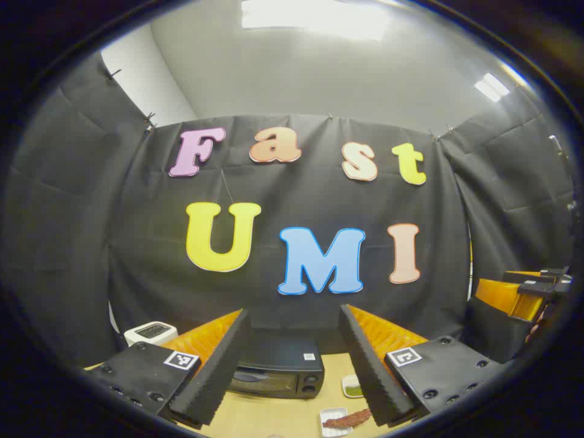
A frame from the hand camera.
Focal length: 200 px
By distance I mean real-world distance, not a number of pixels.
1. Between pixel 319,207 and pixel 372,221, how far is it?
25.7 cm
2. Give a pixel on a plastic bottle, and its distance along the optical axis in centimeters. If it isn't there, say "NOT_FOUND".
NOT_FOUND
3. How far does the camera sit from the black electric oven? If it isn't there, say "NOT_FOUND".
36.9 cm
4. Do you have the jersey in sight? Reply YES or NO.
NO
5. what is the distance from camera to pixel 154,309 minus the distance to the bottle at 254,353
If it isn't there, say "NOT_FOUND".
NOT_FOUND
